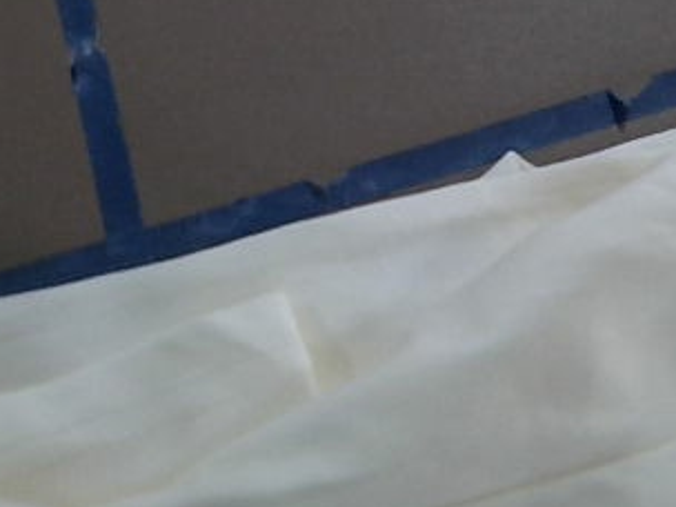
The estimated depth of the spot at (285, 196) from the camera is 25.5 centimetres.
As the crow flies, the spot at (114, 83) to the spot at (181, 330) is 7.4 centimetres.
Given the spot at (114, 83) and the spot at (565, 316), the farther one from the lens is the spot at (114, 83).
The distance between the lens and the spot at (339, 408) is 22.1 centimetres.
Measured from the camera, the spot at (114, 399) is 23.6 centimetres away.
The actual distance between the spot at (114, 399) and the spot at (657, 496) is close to 12.1 centimetres.
